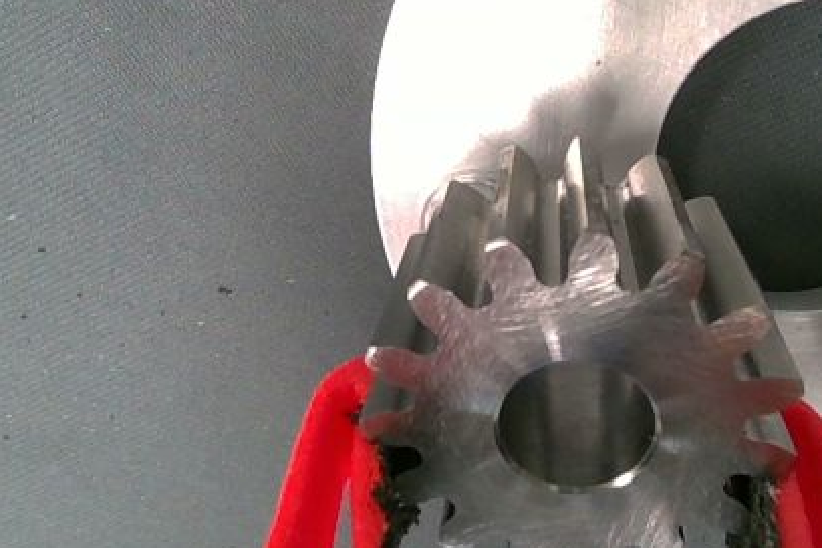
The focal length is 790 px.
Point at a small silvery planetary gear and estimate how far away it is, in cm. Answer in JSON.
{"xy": [569, 397], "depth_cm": 7.8}
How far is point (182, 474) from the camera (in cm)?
14.7
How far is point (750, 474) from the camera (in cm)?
7.7
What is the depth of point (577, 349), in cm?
7.3
